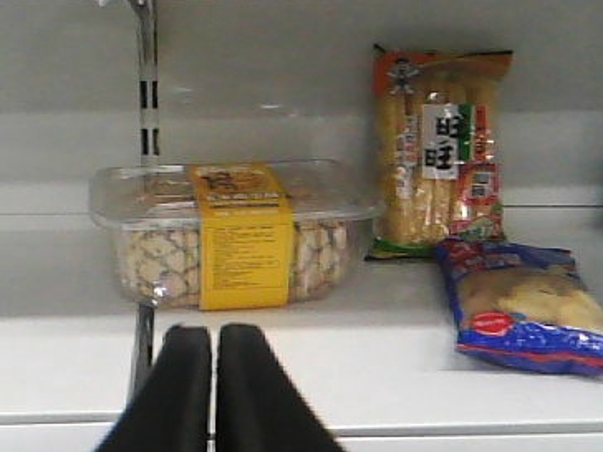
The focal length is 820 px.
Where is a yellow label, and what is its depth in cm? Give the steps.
Location: (242, 206)
Edges: (201, 238), (292, 231)
Apparent span = √((292 − 201)² + (238 − 231)²) = 91 px
Actual span ≈ 7.0 cm
Distance = focal length × actual span ÷ apparent span = 820 × 7.0 ÷ 91 = 63.1 cm
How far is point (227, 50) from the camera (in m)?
0.79
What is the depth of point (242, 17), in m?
0.78
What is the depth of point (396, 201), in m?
0.76
